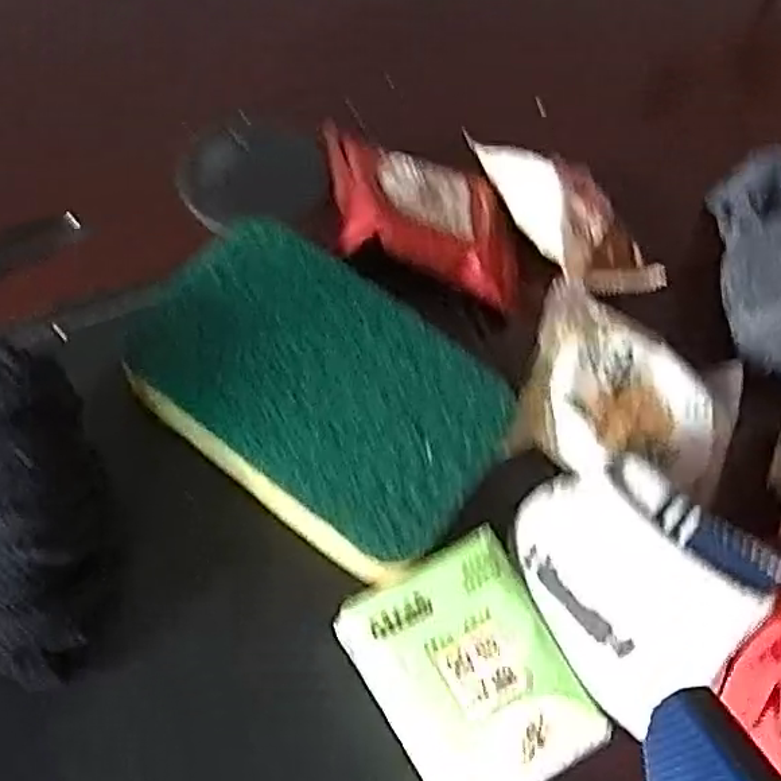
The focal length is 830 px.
<question>With a barrier placed midway between the black sock roll and the green packet near (469, 671), which side of it in the image, right or left, would the arm reach to grab the black sock roll?</question>
<answer>left</answer>
<question>In this photo, which edge of the green packet near (469, 671) faces toward the black sock roll: right or left?</question>
<answer>left</answer>
<question>Would shifting the green sponge a little to the left in the picture bring it closer to the white sock near (618, 587) there?</question>
<answer>no</answer>
<question>If the green sponge drifted to the left in the image and the white sock near (618, 587) didn't move, would the two get closer horizontally?</question>
<answer>no</answer>
